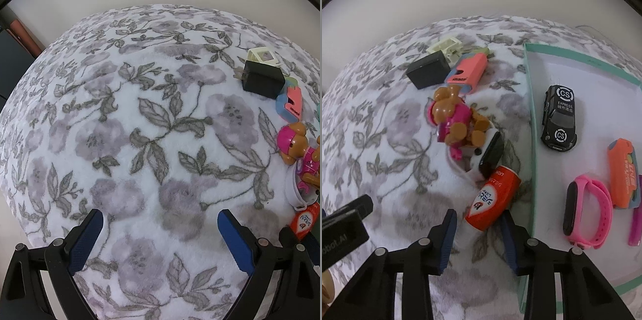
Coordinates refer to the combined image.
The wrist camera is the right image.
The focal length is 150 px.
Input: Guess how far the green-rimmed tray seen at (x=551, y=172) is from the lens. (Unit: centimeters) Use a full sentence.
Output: From the viewpoint of this photo, the green-rimmed tray seen at (x=551, y=172) is 12.7 cm away.
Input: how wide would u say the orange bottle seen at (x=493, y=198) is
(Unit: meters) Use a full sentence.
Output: From the image, the width of the orange bottle seen at (x=493, y=198) is estimated at 0.023 m.
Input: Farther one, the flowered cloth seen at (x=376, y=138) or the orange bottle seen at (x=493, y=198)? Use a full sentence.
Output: In this photo, of the flowered cloth seen at (x=376, y=138) and the orange bottle seen at (x=493, y=198), the more distant one is the flowered cloth.
